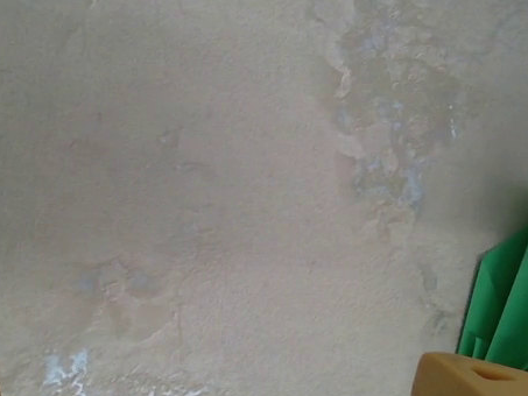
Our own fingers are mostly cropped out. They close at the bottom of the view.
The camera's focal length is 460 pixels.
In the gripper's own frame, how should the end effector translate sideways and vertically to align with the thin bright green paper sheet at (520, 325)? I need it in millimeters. The gripper should go 157 mm right and 76 mm down.
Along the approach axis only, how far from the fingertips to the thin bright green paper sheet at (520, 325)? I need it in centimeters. 10.6 cm more.
